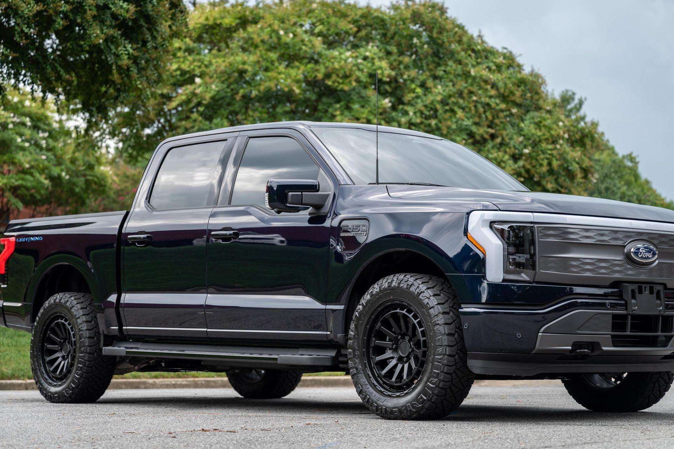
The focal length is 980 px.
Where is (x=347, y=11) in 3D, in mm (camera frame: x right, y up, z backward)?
(331, 6678, -30846)

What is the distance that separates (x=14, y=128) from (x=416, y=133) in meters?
27.9

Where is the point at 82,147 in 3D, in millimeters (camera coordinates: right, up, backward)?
(-8081, 2439, -31328)

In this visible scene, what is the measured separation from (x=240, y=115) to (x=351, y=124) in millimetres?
19012

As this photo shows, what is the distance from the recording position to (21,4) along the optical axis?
46.2 ft

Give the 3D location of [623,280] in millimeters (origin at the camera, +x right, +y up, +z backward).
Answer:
(1733, -342, -5932)

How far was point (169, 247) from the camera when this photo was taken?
7.75 metres

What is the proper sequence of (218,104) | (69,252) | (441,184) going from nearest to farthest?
1. (441,184)
2. (69,252)
3. (218,104)

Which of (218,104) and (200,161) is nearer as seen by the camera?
(200,161)

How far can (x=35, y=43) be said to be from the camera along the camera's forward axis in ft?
50.9

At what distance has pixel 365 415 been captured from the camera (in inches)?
265

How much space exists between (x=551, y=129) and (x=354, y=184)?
956 inches

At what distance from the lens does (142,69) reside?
17215 mm

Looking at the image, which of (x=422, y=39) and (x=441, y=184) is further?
(x=422, y=39)

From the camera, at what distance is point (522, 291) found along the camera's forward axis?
5.66 metres

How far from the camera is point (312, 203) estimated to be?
21.7 ft

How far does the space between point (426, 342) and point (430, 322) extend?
0.57 feet

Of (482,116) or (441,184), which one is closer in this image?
(441,184)

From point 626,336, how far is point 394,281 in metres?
1.44

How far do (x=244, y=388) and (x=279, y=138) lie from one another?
3211 mm

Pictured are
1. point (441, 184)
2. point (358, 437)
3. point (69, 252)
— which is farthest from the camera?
point (69, 252)

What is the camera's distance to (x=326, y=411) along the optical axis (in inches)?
297

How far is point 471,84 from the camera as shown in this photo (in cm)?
2940
